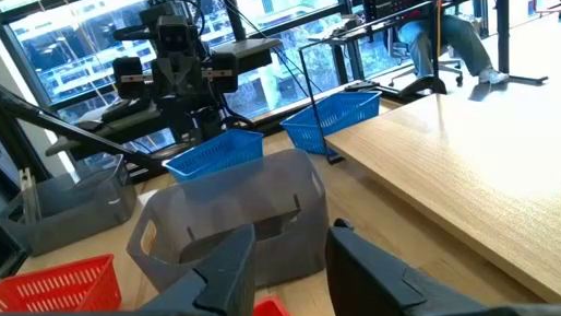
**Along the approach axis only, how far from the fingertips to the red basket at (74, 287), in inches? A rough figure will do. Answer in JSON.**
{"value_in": 9}

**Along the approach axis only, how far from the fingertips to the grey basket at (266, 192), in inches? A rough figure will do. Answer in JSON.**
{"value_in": 13}

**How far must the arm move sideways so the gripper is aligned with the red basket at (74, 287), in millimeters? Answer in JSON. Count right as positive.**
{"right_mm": -220}

